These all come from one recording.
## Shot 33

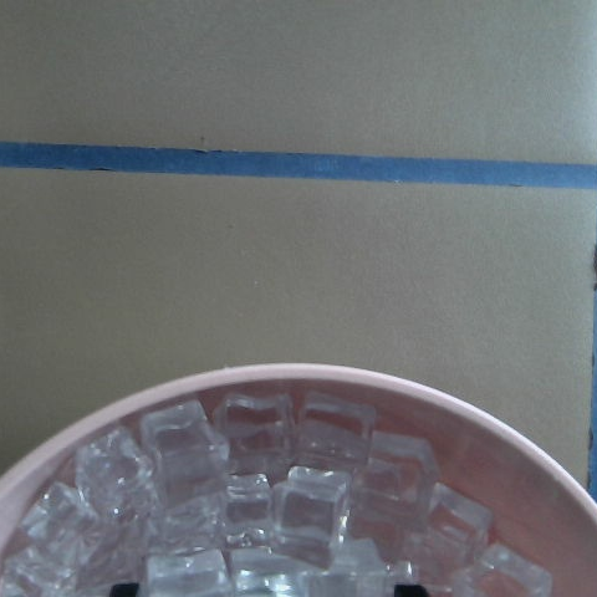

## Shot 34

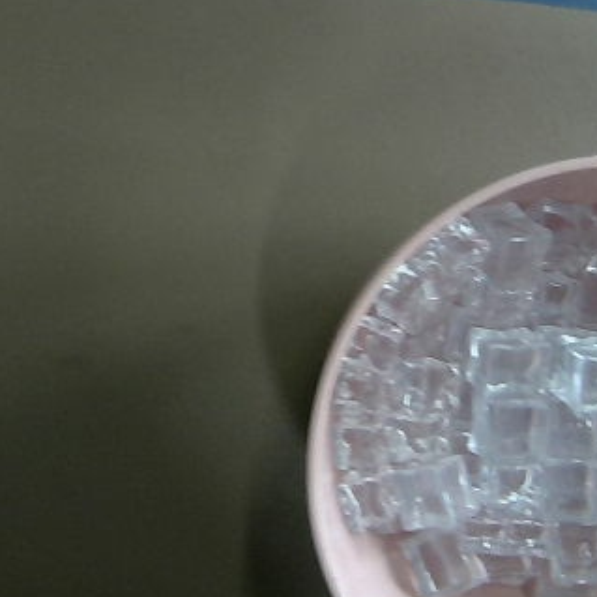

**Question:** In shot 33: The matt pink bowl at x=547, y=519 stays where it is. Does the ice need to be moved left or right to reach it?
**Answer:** Right

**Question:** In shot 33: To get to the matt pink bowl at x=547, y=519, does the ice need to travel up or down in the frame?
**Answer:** Down

